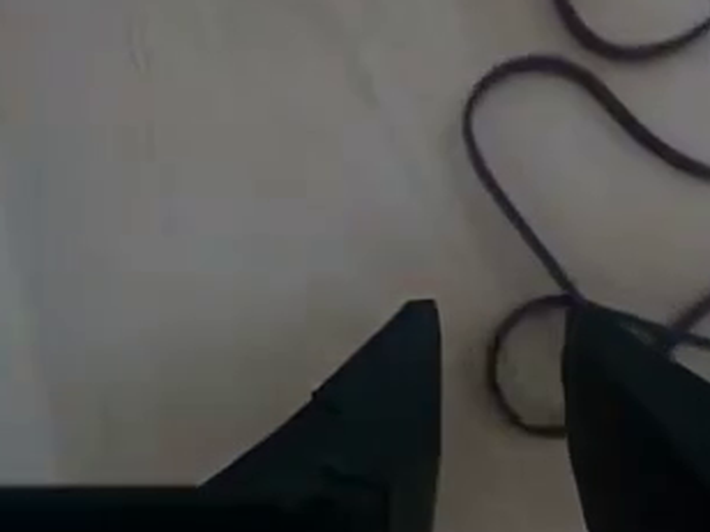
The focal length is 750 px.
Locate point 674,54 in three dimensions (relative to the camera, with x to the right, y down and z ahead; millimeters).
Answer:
(57, -38, 126)

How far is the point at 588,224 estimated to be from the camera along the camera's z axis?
12.6 cm

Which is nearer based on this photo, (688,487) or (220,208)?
(688,487)

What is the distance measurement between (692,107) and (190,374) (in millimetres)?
99

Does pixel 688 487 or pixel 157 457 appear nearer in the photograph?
pixel 688 487

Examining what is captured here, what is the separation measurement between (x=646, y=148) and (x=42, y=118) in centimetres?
10.7

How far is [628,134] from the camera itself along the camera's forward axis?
0.13 meters

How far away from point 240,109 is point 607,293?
0.07 meters

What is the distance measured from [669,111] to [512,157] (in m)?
0.03

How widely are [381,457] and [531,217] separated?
0.238 feet

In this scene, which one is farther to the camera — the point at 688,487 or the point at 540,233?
the point at 540,233

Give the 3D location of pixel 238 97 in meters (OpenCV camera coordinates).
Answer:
(-0.020, -0.030, 0.133)

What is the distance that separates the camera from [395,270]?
129 mm

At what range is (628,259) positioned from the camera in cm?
12.5

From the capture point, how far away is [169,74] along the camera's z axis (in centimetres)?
13.4

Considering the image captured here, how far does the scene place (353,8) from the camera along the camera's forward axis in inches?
5.16

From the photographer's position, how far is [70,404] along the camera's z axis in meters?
0.13

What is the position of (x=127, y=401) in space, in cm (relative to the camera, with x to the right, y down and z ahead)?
(-3.8, 2.3, 13.3)

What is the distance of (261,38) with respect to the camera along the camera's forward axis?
0.13 meters

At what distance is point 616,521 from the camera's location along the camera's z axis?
0.08m

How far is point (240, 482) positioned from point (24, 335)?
87 mm
